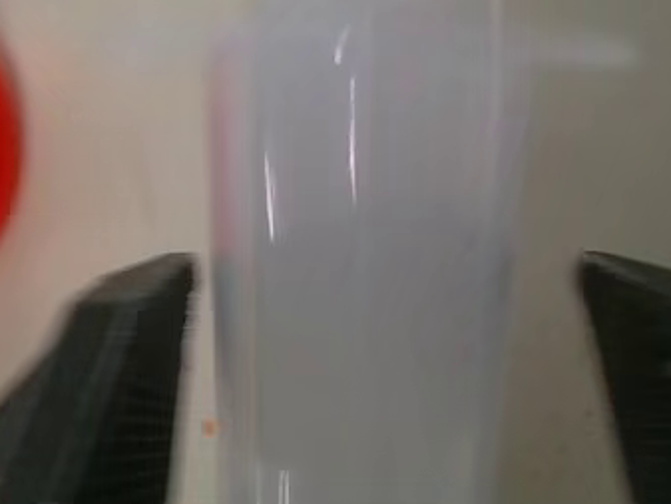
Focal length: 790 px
What's the depth to the point at x=84, y=126?
14.4cm.
Give me the depth of the point at x=602, y=283.
9.0cm.
Based on this photo, what's the distance between the point at x=84, y=126 and the point at x=237, y=329?
6.1cm.
Are the camera and the point at x=16, y=72 separated by more than 30cm? (Y/N)
N.
